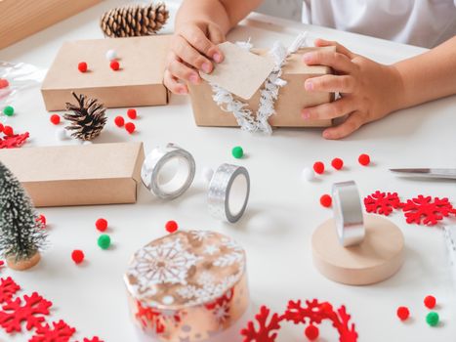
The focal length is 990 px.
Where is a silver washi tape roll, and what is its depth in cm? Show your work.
Position in the image: (348, 213)
Opposite edges: (344, 182), (352, 245)
Apparent size = sqrt((352 - 344)**2 + (245 - 182)**2) = 64 px
Real size ~ 4.9 cm
Distance from the camera = focal length * real size / apparent size = 990 * 4.9 / 64 = 75.8 cm
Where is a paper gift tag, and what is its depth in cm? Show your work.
Position in the image: (239, 70)
Opposite edges: (200, 72), (270, 71)
Apparent size = sqrt((270 - 200)**2 + (72 - 71)**2) = 70 px
Real size ~ 6.5 cm
Distance from the camera = focal length * real size / apparent size = 990 * 6.5 / 70 = 91.9 cm
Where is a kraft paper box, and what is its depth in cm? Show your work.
Position in the image: (282, 104)
Opposite edges: (192, 106), (333, 94)
Apparent size = sqrt((333 - 192)**2 + (106 - 94)**2) = 142 px
Real size ~ 13.1 cm
Distance from the camera = focal length * real size / apparent size = 990 * 13.1 / 142 = 91.3 cm
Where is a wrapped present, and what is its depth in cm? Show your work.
Position in the image: (259, 88)
Opposite edges: (192, 100), (329, 72)
Apparent size = sqrt((329 - 192)**2 + (100 - 72)**2) = 140 px
Real size ~ 12.9 cm
Distance from the camera = focal length * real size / apparent size = 990 * 12.9 / 140 = 91.2 cm
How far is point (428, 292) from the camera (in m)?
0.758
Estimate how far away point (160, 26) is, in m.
1.096
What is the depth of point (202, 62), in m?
0.922
